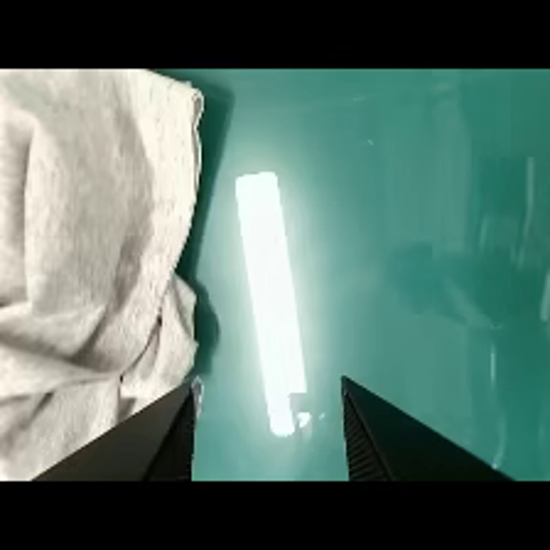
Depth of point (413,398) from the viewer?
29.1 cm

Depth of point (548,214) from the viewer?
25.3 cm

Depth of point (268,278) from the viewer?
30.7 cm

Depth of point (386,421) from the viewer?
13.2 cm

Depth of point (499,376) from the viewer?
27.5 cm

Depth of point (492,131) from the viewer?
25.5 cm

